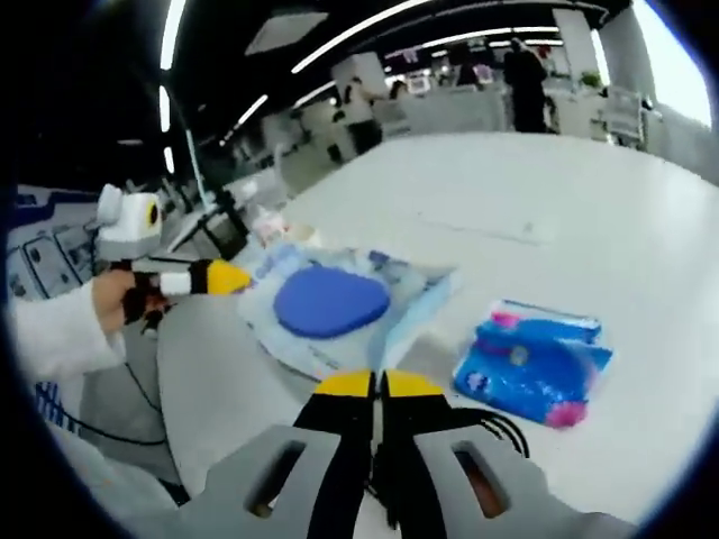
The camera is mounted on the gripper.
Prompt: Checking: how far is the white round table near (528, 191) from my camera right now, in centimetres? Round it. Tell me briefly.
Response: The camera is 35cm from the white round table near (528, 191).

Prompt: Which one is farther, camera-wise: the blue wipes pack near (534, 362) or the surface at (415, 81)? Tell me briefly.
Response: I'd go with the surface at (415, 81).

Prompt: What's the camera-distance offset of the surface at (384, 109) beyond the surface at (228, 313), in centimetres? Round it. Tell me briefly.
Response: Close to 216cm.

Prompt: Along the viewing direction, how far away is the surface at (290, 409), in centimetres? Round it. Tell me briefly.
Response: Its depth is about 21cm.

